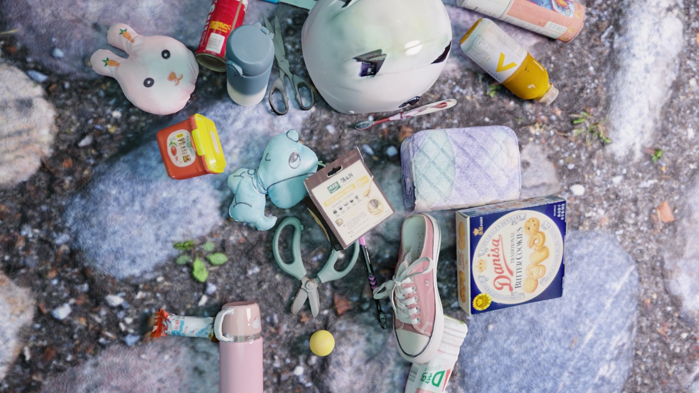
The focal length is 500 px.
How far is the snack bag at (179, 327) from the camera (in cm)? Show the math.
Edges: (153, 323), (213, 328)
Physical size across the line of sight ≈ 9.4 cm
Size in pixels = √((213 − 153)² + (328 − 323)²) = 60 px
Distance from the camera = focal length × physical size / size in pixels = 500 × 9.4 / 60 = 78.3 cm
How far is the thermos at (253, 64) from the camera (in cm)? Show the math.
Edges: (250, 24), (250, 106)
Physical size across the line of sight ≈ 11.6 cm
Size in pixels = 106 − 24 = 82 px
Distance from the camera = focal length × physical size / size in pixels = 500 × 11.6 / 82 = 70.7 cm
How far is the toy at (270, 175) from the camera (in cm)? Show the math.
Edges: (231, 218), (311, 149)
Physical size across the line of sight ≈ 16.8 cm
Size in pixels = √((311 − 231)² + (218 − 149)²) = 106 px
Distance from the camera = focal length × physical size / size in pixels = 500 × 16.8 / 106 = 79.2 cm
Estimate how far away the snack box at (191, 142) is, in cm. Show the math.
Edges: (195, 113), (212, 174)
Physical size across the line of sight ≈ 9.6 cm
Size in pixels = √((212 − 195)² + (174 − 113)²) = 63 px
Distance from the camera = focal length × physical size / size in pixels = 500 × 9.6 / 63 = 76.2 cm
